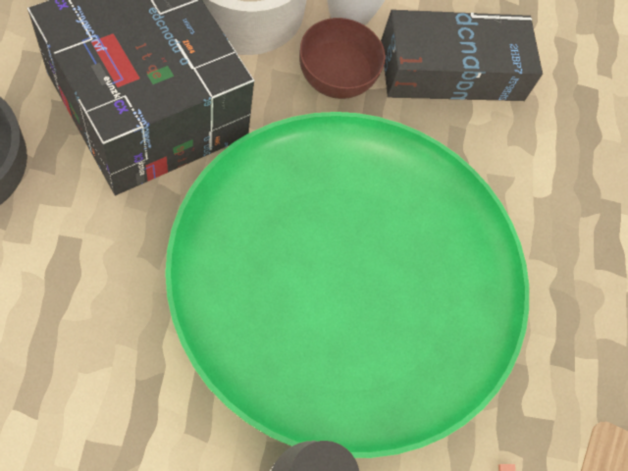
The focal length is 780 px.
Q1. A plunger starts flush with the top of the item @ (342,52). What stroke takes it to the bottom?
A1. 0.8 inches

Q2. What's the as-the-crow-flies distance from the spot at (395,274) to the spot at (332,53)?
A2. 6.8 inches

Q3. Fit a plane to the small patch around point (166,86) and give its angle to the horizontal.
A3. 0°

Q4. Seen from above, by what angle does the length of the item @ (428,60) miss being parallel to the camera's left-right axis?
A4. 3°

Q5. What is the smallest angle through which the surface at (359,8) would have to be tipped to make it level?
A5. 81°

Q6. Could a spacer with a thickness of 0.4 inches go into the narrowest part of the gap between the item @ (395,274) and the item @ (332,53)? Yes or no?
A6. yes

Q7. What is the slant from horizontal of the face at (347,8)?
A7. 80°

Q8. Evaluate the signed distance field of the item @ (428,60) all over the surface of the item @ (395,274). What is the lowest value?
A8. 1.5 inches

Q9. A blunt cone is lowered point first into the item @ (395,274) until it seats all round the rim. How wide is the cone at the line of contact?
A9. 8.6 inches

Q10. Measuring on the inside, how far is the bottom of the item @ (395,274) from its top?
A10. 1.1 inches

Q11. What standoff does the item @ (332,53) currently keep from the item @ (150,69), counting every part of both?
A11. 2.1 inches

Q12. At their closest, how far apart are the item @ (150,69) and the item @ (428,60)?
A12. 4.2 inches

